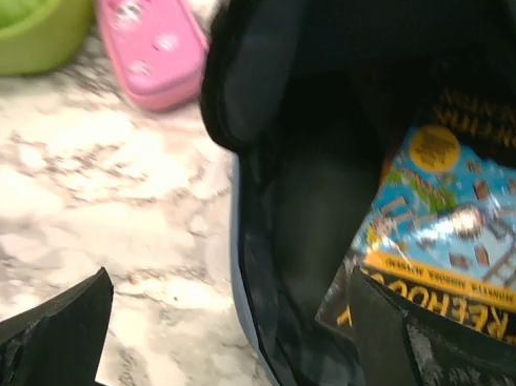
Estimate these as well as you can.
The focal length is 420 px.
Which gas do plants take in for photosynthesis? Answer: Carbon dioxide
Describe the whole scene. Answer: An open black fabric bag or pouch lies on a white marbled surface, with a colorful printed item in blue, yellow and orange inside it. A pink object with rounded corners and part of a green object are near the top left. Dark gripper fingers show at the bottom left and bottom right.
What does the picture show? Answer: It shows a gripper over a marbled surface, next to an open black fabric bag or pouch with a colorful printed item inside.
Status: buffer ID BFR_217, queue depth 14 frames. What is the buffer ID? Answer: The buffer ID is BFR_217.
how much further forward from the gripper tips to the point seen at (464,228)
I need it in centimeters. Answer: Roughly 8.8 cm
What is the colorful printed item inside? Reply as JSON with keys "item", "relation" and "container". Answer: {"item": "colorful printed item", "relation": "in", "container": "black fabric bag or pouch"}
